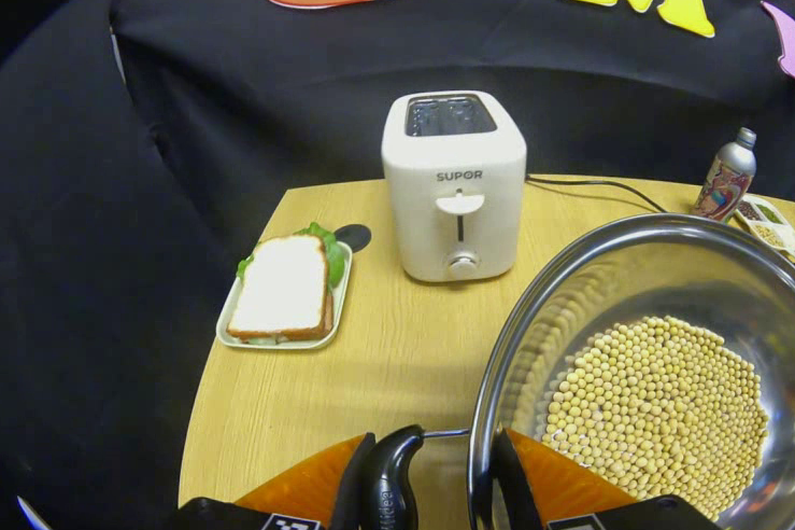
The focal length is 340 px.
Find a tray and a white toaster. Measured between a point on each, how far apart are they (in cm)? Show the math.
Tray: pixel (310, 344), depth ≈ 27.9 cm
White toaster: pixel (454, 185), depth ≈ 24.1 cm
Gap in the image plane ≈ 18.6 cm
Depth gap = 27.9 - 24.1 = 3.8 cm
Distance = sqrt(gap in the image plane^2 + depth gap^2) = sqrt(18.6^2 + 3.8^2) = 19.0 cm
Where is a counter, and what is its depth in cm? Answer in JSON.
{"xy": [395, 351], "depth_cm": 29.1}
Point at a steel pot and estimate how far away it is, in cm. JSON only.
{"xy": [663, 391], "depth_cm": 15.9}
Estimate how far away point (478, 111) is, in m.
0.30
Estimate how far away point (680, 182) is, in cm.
56.5
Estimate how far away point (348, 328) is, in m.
0.31
